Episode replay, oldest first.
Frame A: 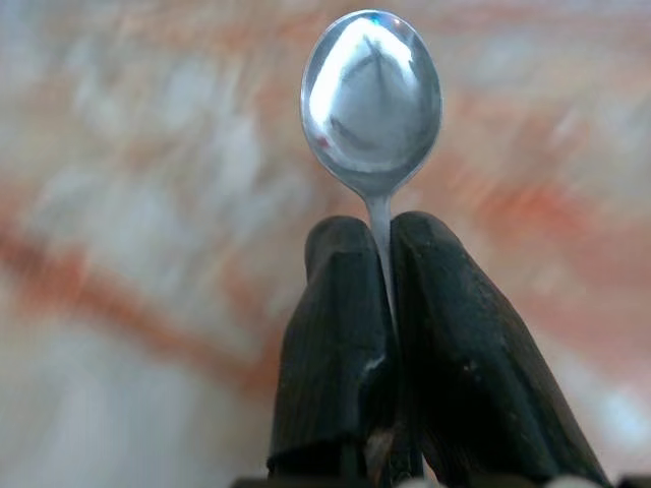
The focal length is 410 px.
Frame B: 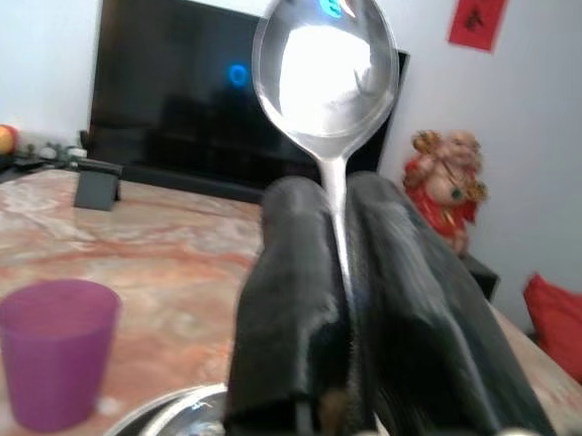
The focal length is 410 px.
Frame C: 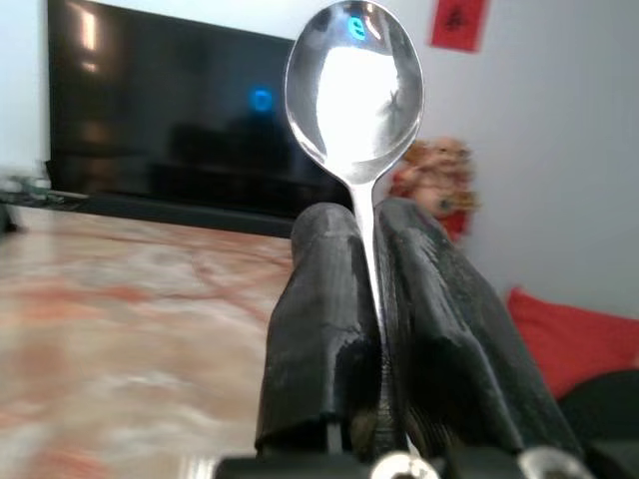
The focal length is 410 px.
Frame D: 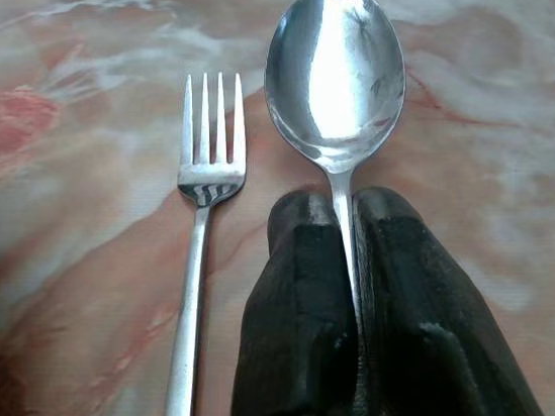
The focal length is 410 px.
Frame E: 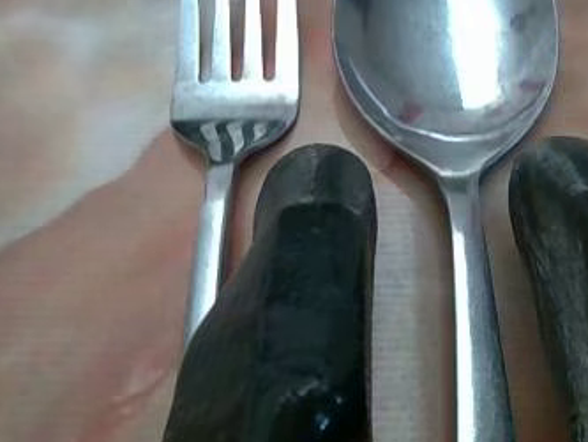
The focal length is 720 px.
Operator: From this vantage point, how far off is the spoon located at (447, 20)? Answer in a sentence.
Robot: The spoon located at (447, 20) sits about 12.3 cm away.
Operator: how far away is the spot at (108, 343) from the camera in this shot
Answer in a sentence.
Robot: It's about 11.1 cm away.
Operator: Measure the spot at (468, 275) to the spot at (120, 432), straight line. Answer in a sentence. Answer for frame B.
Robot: It comes to 24.9 cm.
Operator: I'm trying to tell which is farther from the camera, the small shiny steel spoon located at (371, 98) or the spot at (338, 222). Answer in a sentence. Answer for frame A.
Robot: The more distant is the small shiny steel spoon located at (371, 98).
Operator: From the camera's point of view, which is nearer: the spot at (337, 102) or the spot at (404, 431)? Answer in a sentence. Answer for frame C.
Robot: The nearer one is the spot at (404, 431).
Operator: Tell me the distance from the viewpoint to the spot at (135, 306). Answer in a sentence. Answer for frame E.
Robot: The camera is 11.4 cm from the spot at (135, 306).
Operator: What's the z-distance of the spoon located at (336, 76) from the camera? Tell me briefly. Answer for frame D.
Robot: Approximately 12.0 cm.
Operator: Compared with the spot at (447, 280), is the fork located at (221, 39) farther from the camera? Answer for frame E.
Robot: Yep
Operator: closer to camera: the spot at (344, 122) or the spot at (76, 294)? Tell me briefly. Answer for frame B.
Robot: The spot at (344, 122), I think.
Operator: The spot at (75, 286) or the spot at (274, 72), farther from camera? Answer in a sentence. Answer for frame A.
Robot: That would be the spot at (274, 72).
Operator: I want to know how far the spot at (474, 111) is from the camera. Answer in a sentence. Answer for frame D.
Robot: The camera is 16.9 cm from the spot at (474, 111).
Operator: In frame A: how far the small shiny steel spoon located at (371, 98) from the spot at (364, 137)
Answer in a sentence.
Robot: I'd say 1.1 cm.
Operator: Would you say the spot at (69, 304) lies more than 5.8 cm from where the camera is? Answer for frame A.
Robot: Yep
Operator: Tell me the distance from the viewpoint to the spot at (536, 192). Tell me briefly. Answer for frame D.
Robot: Depth: 14.0 cm.
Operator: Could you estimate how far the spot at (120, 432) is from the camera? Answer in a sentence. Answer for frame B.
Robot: The camera is 24.6 cm from the spot at (120, 432).
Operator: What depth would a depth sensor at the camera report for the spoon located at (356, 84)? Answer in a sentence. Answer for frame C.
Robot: It's about 11.2 cm away.
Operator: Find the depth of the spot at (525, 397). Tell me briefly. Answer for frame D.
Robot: About 5.8 cm.
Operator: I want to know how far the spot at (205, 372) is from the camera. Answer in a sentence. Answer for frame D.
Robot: The depth is 10.4 cm.
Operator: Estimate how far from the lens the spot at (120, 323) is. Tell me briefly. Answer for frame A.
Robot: 13.6 cm from the camera.
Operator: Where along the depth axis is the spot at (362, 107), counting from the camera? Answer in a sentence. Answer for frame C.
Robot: I'd estimate 11.2 cm.
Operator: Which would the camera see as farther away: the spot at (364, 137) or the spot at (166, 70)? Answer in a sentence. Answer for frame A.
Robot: It would be the spot at (166, 70).
